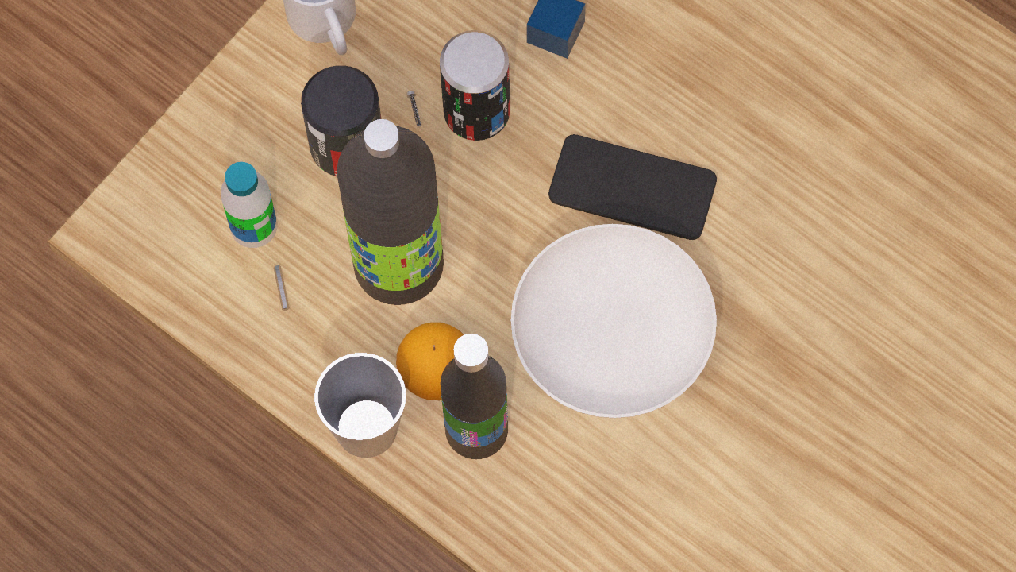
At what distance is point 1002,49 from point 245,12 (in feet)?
4.17

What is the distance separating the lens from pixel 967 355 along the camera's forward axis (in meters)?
2.65

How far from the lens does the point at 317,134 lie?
2.63m

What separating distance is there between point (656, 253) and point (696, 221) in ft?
0.21

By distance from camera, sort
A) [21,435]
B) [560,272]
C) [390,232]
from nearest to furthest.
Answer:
[390,232]
[560,272]
[21,435]

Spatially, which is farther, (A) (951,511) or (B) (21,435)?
(B) (21,435)

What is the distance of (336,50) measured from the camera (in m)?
2.74

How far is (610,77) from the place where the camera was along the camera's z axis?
2.76m

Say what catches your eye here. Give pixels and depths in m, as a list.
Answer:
- can [475,85]: 2.621 m
- mug [321,21]: 2.727 m

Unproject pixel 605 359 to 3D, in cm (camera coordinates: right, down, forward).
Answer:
(9.3, 7.0, 264.9)

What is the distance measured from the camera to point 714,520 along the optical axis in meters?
2.60

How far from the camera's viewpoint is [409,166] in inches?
95.87

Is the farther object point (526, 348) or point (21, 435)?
point (21, 435)

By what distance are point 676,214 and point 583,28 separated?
223 mm

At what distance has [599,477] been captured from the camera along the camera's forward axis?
2613 millimetres

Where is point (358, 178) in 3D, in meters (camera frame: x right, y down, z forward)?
(-0.132, -0.095, 2.441)

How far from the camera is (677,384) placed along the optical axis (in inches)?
103.00

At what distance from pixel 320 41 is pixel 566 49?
0.812 ft
